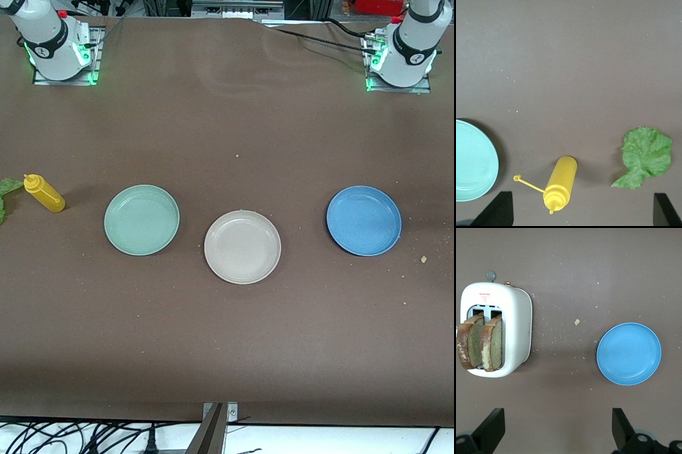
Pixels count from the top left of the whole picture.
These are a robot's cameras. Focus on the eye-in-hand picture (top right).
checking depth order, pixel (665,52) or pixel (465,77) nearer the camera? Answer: pixel (665,52)
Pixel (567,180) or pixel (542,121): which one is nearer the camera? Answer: pixel (567,180)
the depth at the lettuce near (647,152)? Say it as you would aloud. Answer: fifty-two centimetres
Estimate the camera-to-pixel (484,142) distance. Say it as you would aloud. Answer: fifty-eight centimetres
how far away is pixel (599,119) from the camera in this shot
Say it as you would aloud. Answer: fifty-three centimetres
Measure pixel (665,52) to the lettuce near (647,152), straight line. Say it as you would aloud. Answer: twenty-two centimetres
